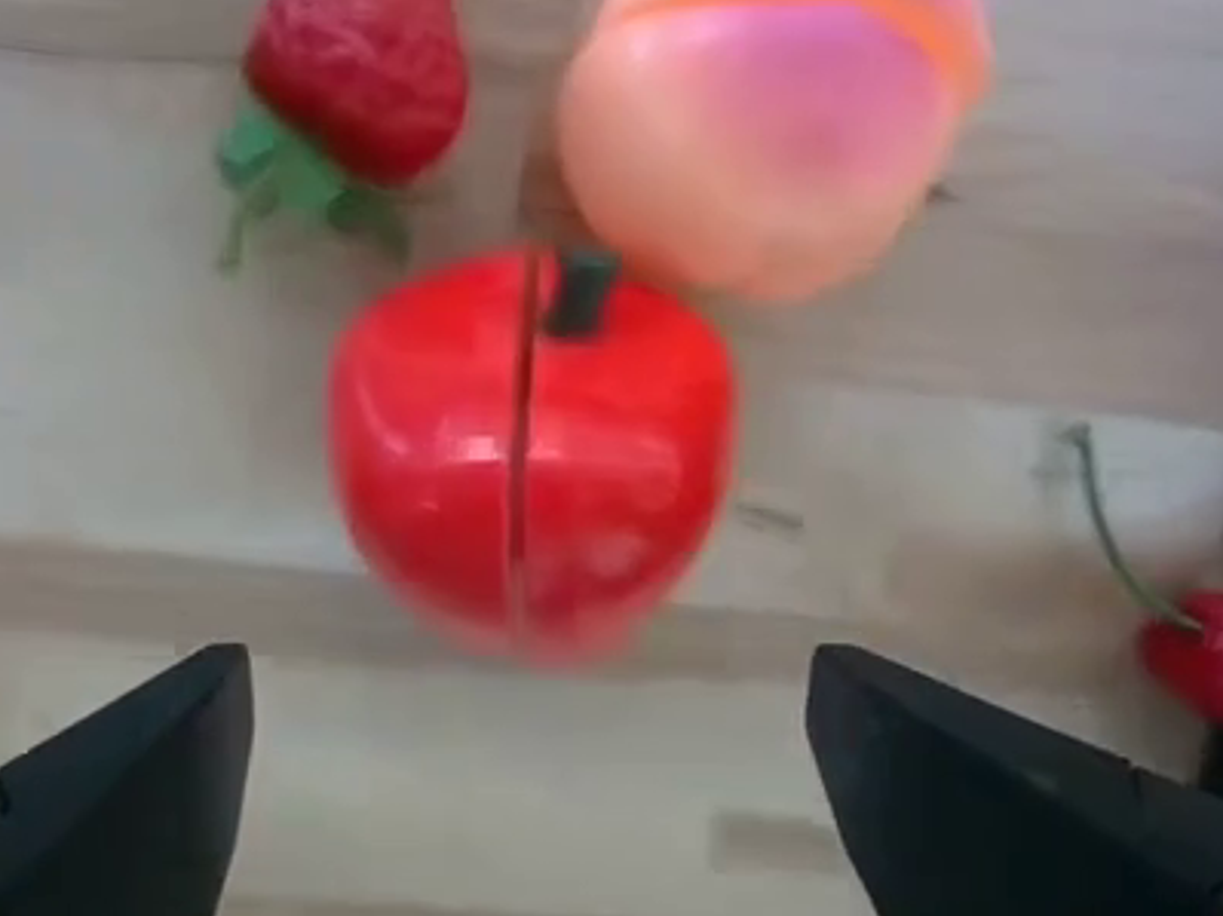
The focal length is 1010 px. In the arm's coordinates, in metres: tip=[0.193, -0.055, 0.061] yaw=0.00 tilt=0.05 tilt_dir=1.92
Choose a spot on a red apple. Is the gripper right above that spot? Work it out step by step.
Red apple: at (531, 445)
Where the gripper would land: (546, 592)
Error right in the picture ~ -0.003 m
Error up in the picture ~ 0.021 m
Picture right, in the arm's axes = (cos(yaw), sin(yaw)) = (cos(0.00), sin(0.00)) = (1.000, 0.000)
Picture up, in the arm's axes = (-sin(yaw), cos(yaw)) = (0.000, 1.000)
Move = error right * picture right + error up * picture up = -0.003 * (1.000, 0.000) + 0.021 * (0.000, 1.000) = (-0.003, 0.021) m
Goal = tip + move = (0.193, -0.055) + (-0.003, 0.021) = (0.190, -0.034) m
Length of the move = sqrt((-0.003)**2 + 0.021**2) = 0.021 m
Lined up (within 0.02 m)? 0.021 >= 0.02, so no
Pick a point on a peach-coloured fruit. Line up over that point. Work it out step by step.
Peach-coloured fruit: at (770, 108)
Where the gripper would land: (546, 592)
Error right in the picture ~ 0.026 m
Error up in the picture ~ 0.061 m
Picture right, in the arm's axes = (cos(yaw), sin(yaw)) = (cos(0.00), sin(0.00)) = (1.000, 0.000)
Picture up, in the arm's axes = (-sin(yaw), cos(yaw)) = (0.000, 1.000)
Move = error right * picture right + error up * picture up = 0.026 * (1.000, 0.000) + 0.061 * (0.000, 1.000) = (0.026, 0.061) m
Goal = tip + move = (0.193, -0.055) + (0.026, 0.061) = (0.219, 0.006) m
Length of the move = sqrt(0.026**2 + 0.061**2) = 0.066 m
Lined up to begin with (within 0.02 m)? 0.066 >= 0.02, so no
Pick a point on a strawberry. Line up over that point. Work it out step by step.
Strawberry: at (357, 59)
Where the gripper would land: (546, 592)
Error right in the picture ~ -0.026 m
Error up in the picture ~ 0.068 m
Picture right, in the arm's axes = (cos(yaw), sin(yaw)) = (cos(0.00), sin(0.00)) = (1.000, 0.000)
Picture up, in the arm's axes = (-sin(yaw), cos(yaw)) = (0.000, 1.000)
Move = error right * picture right + error up * picture up = -0.026 * (1.000, 0.000) + 0.068 * (0.000, 1.000) = (-0.026, 0.068) m
Goal = tip + move = (0.193, -0.055) + (-0.026, 0.068) = (0.167, 0.013) m
Length of the move = sqrt((-0.026)**2 + 0.068**2) = 0.073 m
Lined up to begin with (within 0.02 m)? 0.073 >= 0.02, so no
